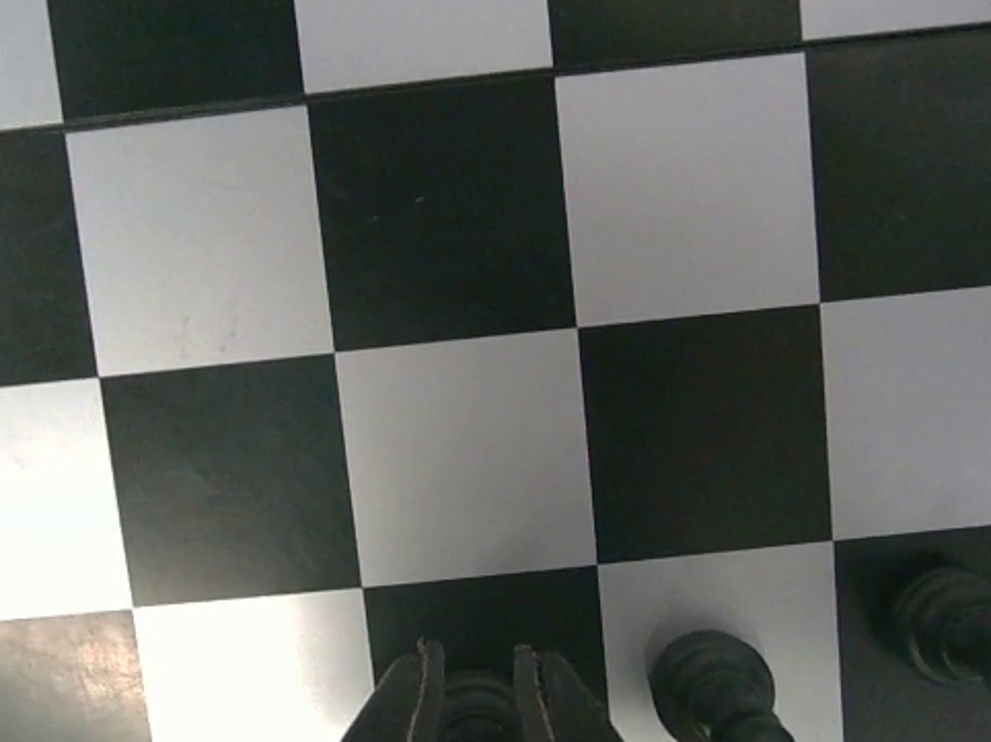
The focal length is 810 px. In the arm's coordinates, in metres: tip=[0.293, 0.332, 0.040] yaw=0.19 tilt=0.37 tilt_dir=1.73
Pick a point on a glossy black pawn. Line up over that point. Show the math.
Glossy black pawn: at (714, 685)
Going straight down, the gripper lands at: (479, 695)
Error right in the image ≈ 0.029 m
Error up in the image ≈ -0.002 m
Image right, in the arm's axes = (cos(yaw), sin(yaw)) = (cos(0.19), sin(0.19)) = (0.982, 0.189)
Image up, in the arm's axes = (-sin(yaw), cos(yaw)) = (-0.189, 0.982)
Move = error right × image right + error up × image up = 0.029 × (0.982, 0.189) + (-0.002) × (-0.189, 0.982) = (0.029, 0.004) m
Goal = tip + move = (0.293, 0.332) + (0.029, 0.004) = (0.322, 0.336) m
Length of the move = √(0.029² + 0.004²) = 0.029 m
Lined up before the move (within 0.02 m)? 0.029 ≥ 0.02, so no
